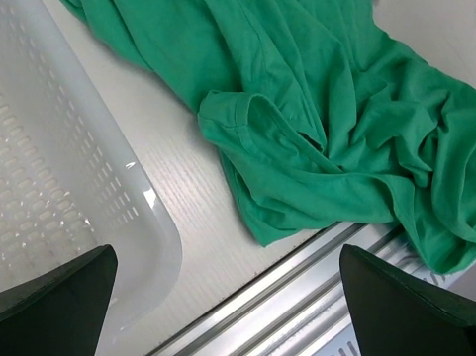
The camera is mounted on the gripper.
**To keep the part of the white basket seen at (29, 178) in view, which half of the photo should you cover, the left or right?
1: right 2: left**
1

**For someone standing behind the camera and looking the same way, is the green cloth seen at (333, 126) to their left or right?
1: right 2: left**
1

